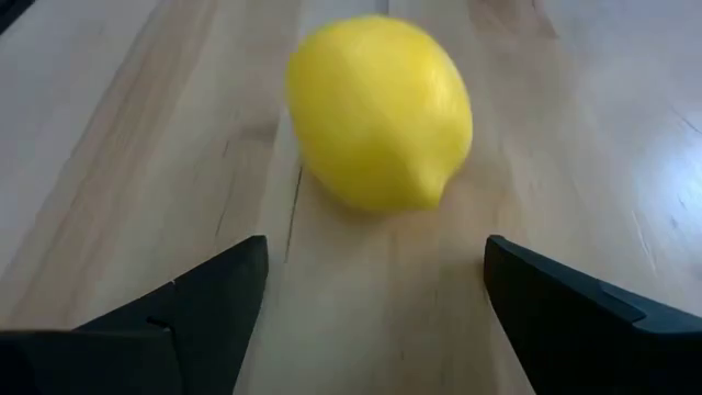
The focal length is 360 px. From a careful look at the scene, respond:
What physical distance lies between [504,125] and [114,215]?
151 mm

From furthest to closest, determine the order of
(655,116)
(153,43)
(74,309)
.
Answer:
(153,43) → (655,116) → (74,309)

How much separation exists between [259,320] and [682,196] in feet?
0.50

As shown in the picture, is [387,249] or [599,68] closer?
[387,249]

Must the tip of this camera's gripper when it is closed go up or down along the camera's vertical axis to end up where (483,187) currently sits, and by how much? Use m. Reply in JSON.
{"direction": "up", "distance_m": 0.023}

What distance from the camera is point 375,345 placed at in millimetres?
98

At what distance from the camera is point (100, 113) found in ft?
0.48

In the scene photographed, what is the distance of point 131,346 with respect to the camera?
49mm

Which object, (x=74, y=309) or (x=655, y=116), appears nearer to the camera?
(x=74, y=309)

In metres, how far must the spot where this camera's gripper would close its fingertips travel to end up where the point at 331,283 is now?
0.02

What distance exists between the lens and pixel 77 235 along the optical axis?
0.12 m

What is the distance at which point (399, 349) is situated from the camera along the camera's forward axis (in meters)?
0.10

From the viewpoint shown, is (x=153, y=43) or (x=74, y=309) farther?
(x=153, y=43)

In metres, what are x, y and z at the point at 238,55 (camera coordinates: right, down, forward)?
(-0.054, -0.069, 0.173)

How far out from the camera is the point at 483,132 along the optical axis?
5.76 inches

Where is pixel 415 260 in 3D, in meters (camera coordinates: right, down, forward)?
(0.020, 0.019, 0.113)

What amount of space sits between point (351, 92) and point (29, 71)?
0.555ft

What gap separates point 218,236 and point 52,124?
93 millimetres

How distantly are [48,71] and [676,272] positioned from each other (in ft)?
0.86

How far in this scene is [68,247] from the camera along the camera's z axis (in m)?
0.11

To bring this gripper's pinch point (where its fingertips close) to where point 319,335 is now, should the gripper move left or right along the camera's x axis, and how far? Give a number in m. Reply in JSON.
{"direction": "left", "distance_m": 0.019}

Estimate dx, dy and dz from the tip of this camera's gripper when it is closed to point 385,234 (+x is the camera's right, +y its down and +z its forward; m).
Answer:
(0.001, -0.007, 0.009)

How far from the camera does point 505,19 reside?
0.654 feet

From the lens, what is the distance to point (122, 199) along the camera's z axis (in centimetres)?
12.3

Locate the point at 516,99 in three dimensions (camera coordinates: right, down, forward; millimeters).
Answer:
(74, -44, 159)

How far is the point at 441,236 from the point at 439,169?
3.0 cm

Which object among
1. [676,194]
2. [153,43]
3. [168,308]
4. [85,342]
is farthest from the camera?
[153,43]
